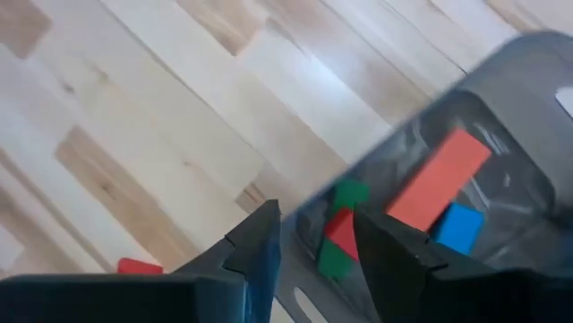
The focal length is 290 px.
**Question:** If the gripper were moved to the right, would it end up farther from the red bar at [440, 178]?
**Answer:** No.

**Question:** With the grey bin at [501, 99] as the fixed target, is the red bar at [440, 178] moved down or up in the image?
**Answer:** Up.

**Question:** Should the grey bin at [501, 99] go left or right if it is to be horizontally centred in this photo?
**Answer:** Left.

